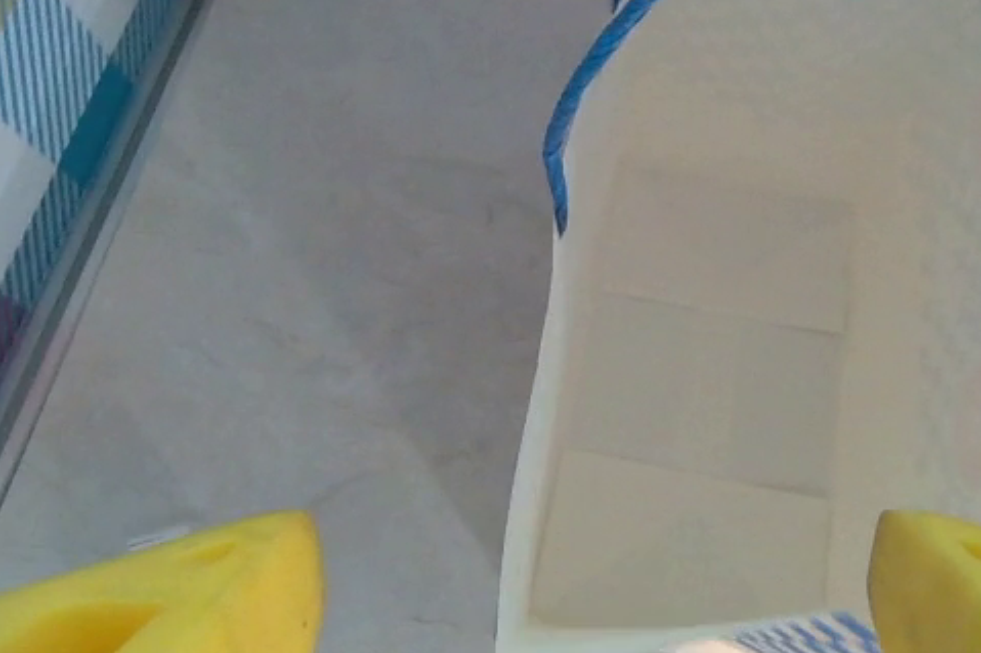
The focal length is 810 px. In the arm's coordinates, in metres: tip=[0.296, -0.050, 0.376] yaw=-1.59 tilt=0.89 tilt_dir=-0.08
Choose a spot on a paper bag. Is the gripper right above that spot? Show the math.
Paper bag: pixel (863, 252)
Where the gripper would land: (548, 606)
Gap right in the image ≈ 0.193 m
Gap up in the image ≈ 0.200 m
Image right, in the arm's axes = (cos(yaw), sin(yaw)) = (cos(-1.59), sin(-1.59)) = (-0.019, -1.000)
Image up, in the arm's axes = (-sin(yaw), cos(yaw)) = (1.000, -0.019)
Move = gap right × image right + gap up × image up = 0.193 × (-0.019, -1.000) + 0.200 × (1.000, -0.019) = (0.196, -0.197) m
Goal = tip + move = (0.296, -0.050) + (0.196, -0.197) = (0.492, -0.247) m
Distance to move = √(0.196² + (-0.197)²) = 0.278 m
Lined up (within 0.02 m)? 0.278 ≥ 0.02, so no
